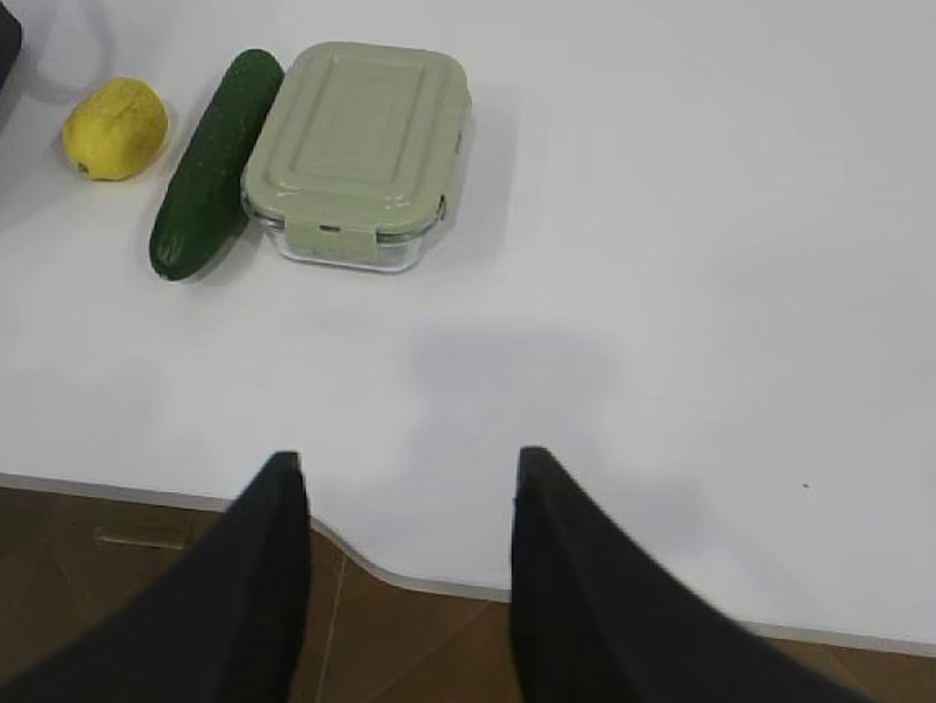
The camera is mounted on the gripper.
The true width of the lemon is 6.4 cm.
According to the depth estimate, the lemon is 46.3 cm from the camera.
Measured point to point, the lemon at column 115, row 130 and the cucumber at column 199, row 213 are 8.6 cm apart.
